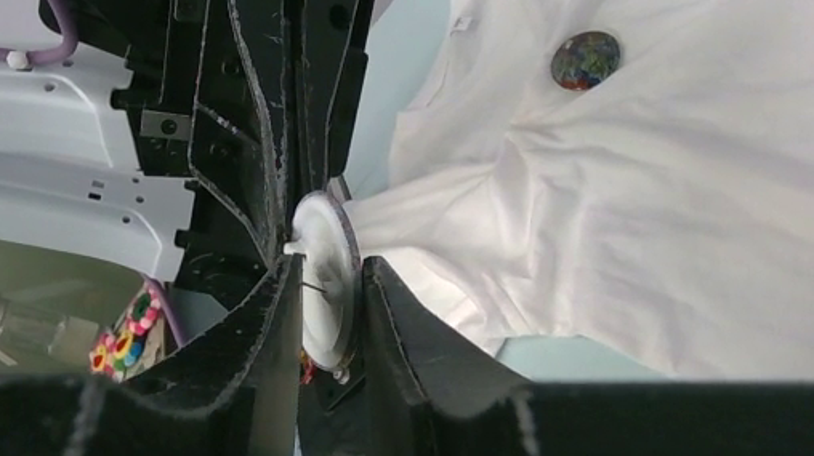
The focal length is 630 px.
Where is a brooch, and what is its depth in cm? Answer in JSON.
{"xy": [327, 272], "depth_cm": 14.7}
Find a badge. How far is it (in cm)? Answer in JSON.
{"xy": [587, 60], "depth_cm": 40.0}
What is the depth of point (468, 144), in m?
0.47
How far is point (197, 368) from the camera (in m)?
0.08
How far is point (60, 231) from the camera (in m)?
0.43
